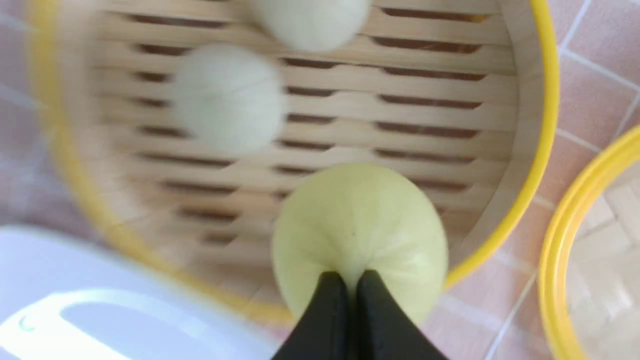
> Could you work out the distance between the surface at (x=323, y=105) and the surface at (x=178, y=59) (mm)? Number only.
74
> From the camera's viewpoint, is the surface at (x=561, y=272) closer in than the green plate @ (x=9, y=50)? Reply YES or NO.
can't see any green plate
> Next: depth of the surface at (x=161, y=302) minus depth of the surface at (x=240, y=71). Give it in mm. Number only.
42
